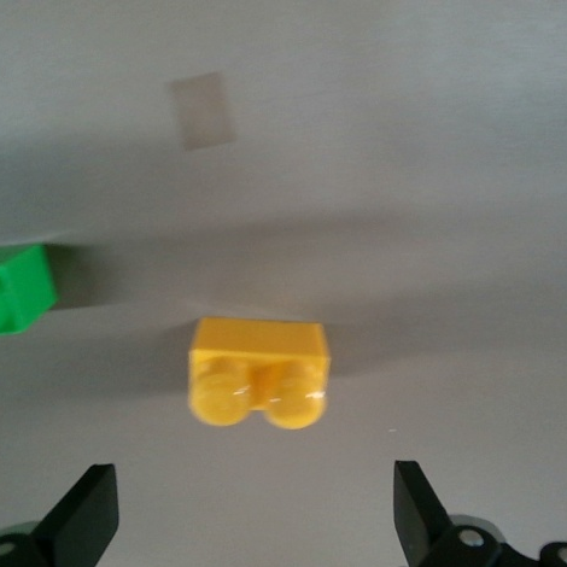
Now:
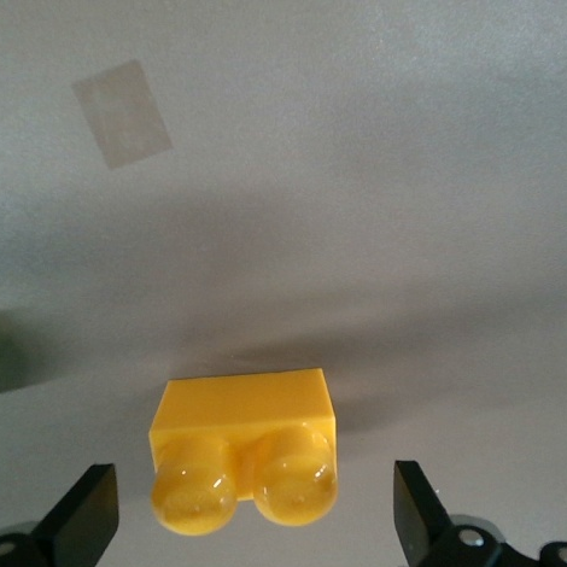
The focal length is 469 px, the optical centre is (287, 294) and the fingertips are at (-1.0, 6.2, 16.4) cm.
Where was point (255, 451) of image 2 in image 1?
[265, 374]
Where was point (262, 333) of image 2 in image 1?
[279, 290]
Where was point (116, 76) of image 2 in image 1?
[200, 82]
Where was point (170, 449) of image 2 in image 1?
[203, 364]
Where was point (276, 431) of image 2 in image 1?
[283, 361]
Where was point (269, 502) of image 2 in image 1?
[273, 408]
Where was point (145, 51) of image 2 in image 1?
[226, 66]
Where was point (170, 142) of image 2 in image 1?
[234, 136]
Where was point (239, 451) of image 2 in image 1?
[254, 371]
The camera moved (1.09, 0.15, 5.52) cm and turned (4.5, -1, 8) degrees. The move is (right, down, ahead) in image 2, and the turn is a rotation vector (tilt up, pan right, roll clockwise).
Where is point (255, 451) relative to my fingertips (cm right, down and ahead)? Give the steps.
Match in image 1: (265, 374)
Lens distortion: small
Corrected for the turn = (265, 374) rotated by (-4.5, 1, -8) degrees = (287, 414)
Disparity in y = 414 - 451 = -37 px
Pixels from centre = 414 - 294 = 120 px
Depth = (focal length * move down - pixels from centre * move ahead) / disparity = (469 * 0.15 - 120 * 5.52) / (-37) = (70.35 - 662.4) / (-37) = -592.05 / (-37) = 16.0 cm
Right of the camera = (x - centre x) * depth / focal length = (255 - 287) * 16.0 / 469 = -1.1 cm
Down from the camera = (y - centre y) * depth / focal length = (451 - 294) * 16.0 / 469 = 5.4 cm
Offset = (right, down, depth) - fingertips = (-1.1, 5.4, 16.0) - (-1.0, 6.2, 16.4) = (-0.1, -0.8, -0.4) cm
If I closed now, would that point be between the fingertips? yes
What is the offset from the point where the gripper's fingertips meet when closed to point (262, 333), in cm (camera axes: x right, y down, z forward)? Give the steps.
Match in image 1: (279, 290)
Lens distortion: small
Corrected for the turn = (279, 290) rotated by (-4.5, 1, -8) degrees = (289, 327)
Disparity in x = 289 - 262 = 27 px
Pixels from centre = 289 - 287 = 2 px
Depth = (focal length * move right - pixels from centre * move ahead) / disparity = (469 * 1.09 - 2 * 5.52) / 27 = (511.21 - 11.04) / 27 = 500.17 / 27 = 18.5 cm
Right of the camera = (x - centre x) * depth / focal length = (262 - 287) * 18.5 / 469 = -1.0 cm
Down from the camera = (y - centre y) * depth / focal length = (333 - 294) * 18.5 / 469 = 1.5 cm
Offset = (right, down, depth) - fingertips = (-1.0, 1.5, 18.5) - (-1.0, 6.2, 16.4) = (0.0, -4.7, 2.1) cm
If I closed now, would that point be between the fingertips? no
